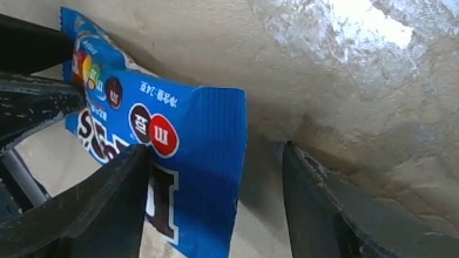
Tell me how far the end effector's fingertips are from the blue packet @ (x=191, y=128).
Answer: 21 millimetres.
